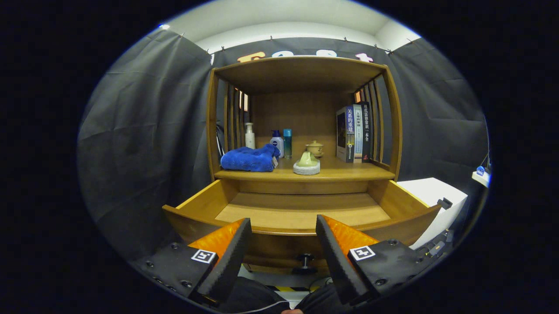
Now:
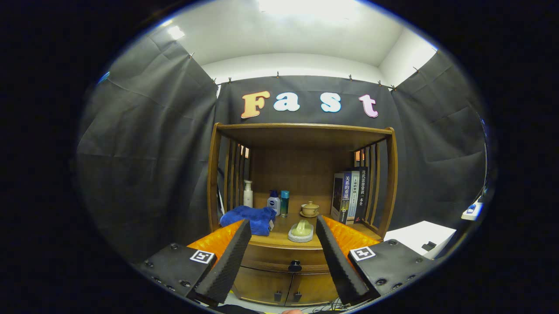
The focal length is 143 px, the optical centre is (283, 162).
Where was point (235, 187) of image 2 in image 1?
[236, 129]
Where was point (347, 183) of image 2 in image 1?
[350, 116]
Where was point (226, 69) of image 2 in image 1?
[218, 41]
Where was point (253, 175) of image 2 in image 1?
[254, 119]
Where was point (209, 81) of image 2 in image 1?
[202, 52]
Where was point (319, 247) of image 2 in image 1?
[329, 177]
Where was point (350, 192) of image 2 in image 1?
[355, 126]
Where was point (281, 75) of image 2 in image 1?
[275, 38]
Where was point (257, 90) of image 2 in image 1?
[251, 52]
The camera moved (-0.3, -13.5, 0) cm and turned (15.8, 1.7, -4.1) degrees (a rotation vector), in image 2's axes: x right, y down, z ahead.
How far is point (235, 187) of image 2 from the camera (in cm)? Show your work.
Match in image 1: (236, 129)
Lens distortion: too large to triangulate
Depth ≈ 57.0 cm
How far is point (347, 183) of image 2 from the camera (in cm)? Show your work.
Match in image 1: (350, 116)
Lens distortion: too large to triangulate
Depth ≈ 51.7 cm
